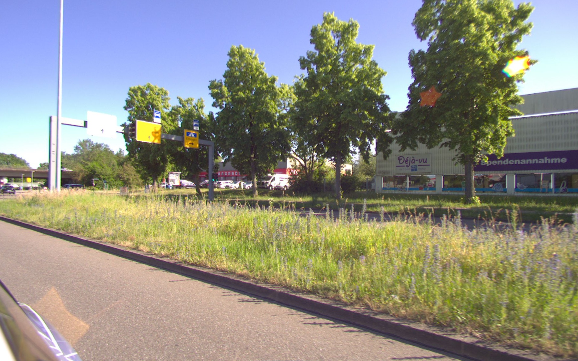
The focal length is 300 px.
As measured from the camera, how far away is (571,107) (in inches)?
963

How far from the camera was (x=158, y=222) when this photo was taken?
808 cm

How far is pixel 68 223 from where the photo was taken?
30.5 feet

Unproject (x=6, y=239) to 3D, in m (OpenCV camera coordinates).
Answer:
(-7.64, 1.59, 8.26)

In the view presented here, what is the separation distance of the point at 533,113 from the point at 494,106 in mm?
10138

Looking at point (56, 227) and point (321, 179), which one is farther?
point (321, 179)

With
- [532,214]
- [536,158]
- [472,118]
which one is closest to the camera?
[532,214]

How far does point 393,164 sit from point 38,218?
29.9 metres

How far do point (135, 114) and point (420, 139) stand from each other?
37666 millimetres

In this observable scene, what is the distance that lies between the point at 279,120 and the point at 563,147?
2511 cm

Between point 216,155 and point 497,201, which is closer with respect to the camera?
point 497,201

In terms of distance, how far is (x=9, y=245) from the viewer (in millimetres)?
7368

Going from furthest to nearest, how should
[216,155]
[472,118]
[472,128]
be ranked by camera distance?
1. [216,155]
2. [472,118]
3. [472,128]

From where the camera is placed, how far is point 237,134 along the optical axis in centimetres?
3013

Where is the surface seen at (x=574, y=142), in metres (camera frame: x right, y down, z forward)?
(22.99, -2.85, 23.85)

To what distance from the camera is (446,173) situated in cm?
2924

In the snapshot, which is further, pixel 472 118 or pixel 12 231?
pixel 472 118

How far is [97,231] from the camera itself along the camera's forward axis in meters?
8.21

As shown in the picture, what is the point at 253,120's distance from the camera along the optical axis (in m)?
31.9

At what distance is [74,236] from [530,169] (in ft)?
104

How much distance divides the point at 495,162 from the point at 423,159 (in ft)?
19.5

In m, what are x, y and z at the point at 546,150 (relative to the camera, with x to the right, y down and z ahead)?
(21.65, -2.31, 24.82)

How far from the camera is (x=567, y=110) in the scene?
80.8ft
